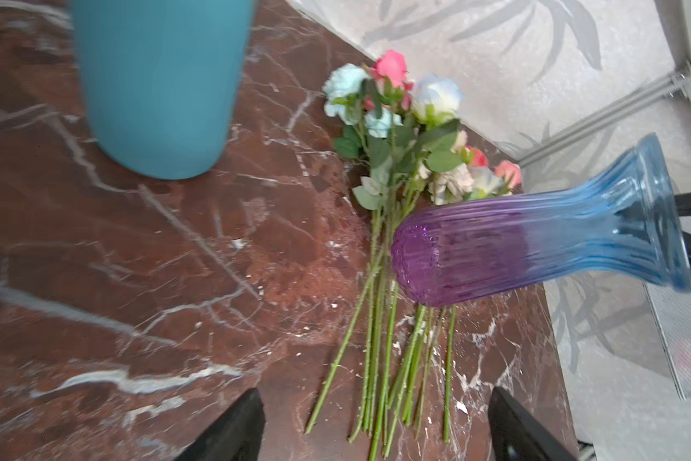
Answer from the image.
**Question:** Of right or left, which half of the picture contains the blue vase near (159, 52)?
**Answer:** left

**Question:** Nudging the blue vase sideways with fingers on its right side in the camera's view: away from the gripper or toward the gripper?
**Answer:** away from the gripper

**Question:** Using a heat-style depth colormap where near is light and far is dark, would the blue vase or the pale blue rose near (377, 125) be the darker patch? Answer the pale blue rose near (377, 125) or the blue vase.
**Answer:** the pale blue rose

**Question:** Would a student be correct in claiming the camera is closer to the blue vase than to the pale blue rose near (377, 125)?
**Answer:** yes

